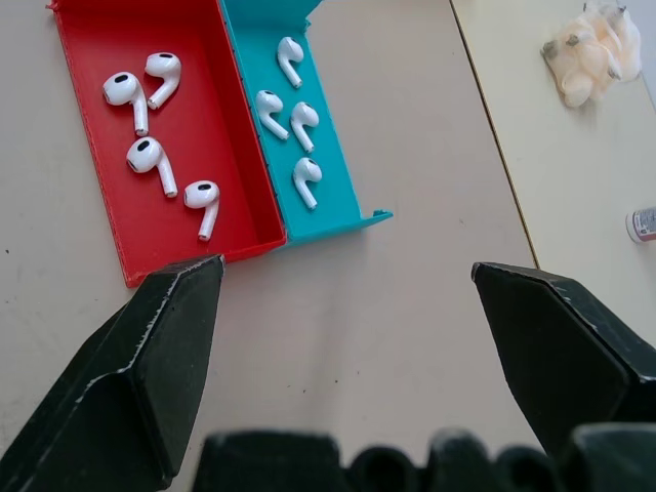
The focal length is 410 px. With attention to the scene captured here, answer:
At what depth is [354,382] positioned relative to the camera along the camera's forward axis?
237mm

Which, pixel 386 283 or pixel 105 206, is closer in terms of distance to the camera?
pixel 105 206

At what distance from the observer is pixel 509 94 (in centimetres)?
38.5

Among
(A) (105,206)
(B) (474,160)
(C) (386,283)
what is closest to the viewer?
(A) (105,206)

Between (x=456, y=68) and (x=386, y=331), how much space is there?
0.243m

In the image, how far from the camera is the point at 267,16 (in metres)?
0.251

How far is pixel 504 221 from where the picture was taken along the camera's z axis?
1.108 feet

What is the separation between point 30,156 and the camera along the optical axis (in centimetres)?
18.2

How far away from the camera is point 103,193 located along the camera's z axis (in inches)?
7.59

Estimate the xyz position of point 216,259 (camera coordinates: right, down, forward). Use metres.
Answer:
(-0.026, 0.004, 0.100)

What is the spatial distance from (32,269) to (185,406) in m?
0.142

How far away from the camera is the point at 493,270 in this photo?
0.308ft

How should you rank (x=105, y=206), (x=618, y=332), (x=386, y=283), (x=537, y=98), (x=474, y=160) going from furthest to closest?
(x=537, y=98) > (x=474, y=160) > (x=386, y=283) > (x=105, y=206) > (x=618, y=332)

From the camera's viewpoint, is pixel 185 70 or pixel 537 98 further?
pixel 537 98

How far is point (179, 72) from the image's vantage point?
21.5cm

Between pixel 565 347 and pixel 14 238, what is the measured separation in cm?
20.3

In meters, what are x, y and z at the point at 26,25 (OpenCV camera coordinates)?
(-0.143, -0.105, 0.193)

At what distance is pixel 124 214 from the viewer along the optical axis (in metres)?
0.193

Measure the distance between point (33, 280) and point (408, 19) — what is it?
32.5cm

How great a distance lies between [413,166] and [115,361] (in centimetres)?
27.0

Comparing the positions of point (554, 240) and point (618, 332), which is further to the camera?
point (554, 240)

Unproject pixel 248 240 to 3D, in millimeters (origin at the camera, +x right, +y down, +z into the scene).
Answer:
(-41, -2, 222)

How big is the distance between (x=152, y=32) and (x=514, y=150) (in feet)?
0.998
